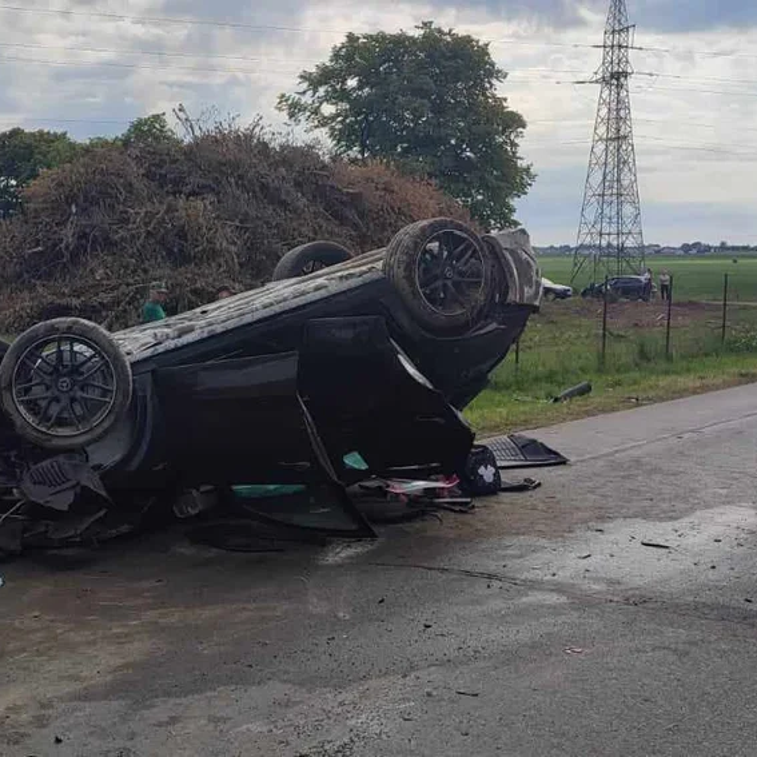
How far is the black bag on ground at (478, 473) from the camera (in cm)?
856.2
